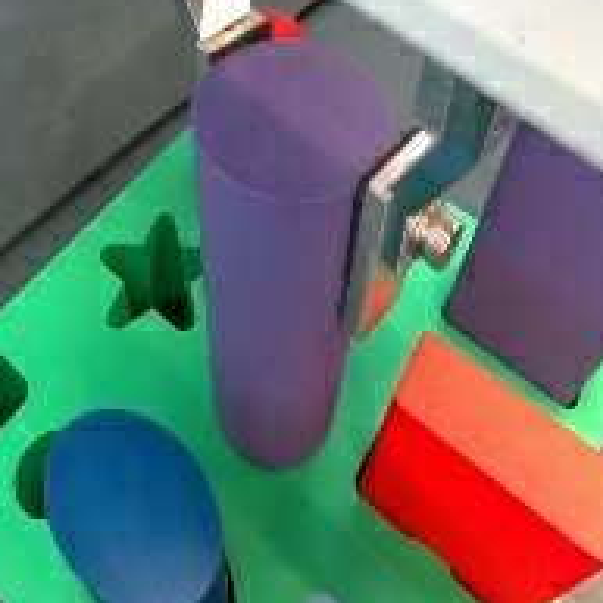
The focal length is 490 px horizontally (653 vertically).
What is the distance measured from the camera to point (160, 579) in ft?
0.37

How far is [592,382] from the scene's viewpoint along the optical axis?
0.709ft

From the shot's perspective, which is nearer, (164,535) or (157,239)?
(164,535)

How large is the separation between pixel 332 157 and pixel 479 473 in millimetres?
76

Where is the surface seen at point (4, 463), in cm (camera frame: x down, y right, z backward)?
(4.6, -11.1, -17.3)

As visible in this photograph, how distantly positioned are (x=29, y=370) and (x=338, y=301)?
0.13 metres

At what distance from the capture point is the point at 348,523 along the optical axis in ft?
0.57

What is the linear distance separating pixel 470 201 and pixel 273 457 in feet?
0.74

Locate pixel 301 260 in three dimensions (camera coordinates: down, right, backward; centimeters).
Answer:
(-0.8, 0.0, -12.6)

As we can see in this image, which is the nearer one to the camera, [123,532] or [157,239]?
[123,532]

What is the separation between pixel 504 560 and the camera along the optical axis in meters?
0.15

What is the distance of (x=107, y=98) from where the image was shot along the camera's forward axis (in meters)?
0.32

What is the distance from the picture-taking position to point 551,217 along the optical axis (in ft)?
0.57

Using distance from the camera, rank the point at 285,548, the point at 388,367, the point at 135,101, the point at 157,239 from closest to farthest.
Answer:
the point at 285,548
the point at 388,367
the point at 157,239
the point at 135,101

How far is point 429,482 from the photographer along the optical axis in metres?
0.15

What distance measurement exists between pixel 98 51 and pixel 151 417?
218 mm

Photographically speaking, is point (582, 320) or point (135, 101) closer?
point (582, 320)

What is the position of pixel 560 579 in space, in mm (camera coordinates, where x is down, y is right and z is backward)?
(58, 72, -138)

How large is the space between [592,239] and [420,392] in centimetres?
7.4

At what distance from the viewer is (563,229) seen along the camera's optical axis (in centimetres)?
17.3

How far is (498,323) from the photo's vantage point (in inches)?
8.16

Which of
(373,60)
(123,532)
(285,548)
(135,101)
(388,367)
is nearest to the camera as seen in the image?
(123,532)

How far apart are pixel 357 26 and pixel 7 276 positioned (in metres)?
0.32
